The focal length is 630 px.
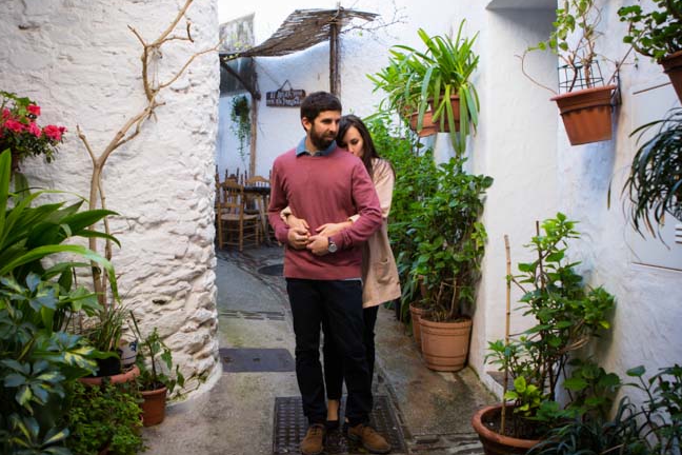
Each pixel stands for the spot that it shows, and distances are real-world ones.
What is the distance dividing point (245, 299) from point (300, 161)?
3.47 m

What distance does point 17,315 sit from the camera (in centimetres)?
188

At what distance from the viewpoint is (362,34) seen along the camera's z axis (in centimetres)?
965

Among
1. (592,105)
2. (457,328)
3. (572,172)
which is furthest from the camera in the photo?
(457,328)

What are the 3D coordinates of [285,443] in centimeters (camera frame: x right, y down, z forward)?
(-28, 109, 320)

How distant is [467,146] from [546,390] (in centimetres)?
190

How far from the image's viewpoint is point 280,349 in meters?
4.82

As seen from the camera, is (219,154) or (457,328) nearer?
(457,328)

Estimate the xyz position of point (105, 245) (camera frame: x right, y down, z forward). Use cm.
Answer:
(-131, 10, 345)

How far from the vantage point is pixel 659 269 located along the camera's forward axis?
7.28 ft

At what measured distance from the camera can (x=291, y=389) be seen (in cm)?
399

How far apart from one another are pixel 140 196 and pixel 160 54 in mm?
837

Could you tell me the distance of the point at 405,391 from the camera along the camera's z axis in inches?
156

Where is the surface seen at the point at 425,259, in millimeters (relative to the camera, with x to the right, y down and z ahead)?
(558, 211, 4192)

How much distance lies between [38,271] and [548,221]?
222 cm

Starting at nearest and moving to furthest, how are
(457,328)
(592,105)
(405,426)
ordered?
(592,105) → (405,426) → (457,328)

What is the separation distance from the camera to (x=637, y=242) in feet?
7.67

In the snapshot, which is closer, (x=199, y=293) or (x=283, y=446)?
(x=283, y=446)

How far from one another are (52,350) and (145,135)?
1888mm

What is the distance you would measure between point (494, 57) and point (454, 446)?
7.58ft

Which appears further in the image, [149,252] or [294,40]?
[294,40]

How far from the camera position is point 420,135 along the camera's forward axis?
15.1 ft

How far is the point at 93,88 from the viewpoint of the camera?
3413 mm
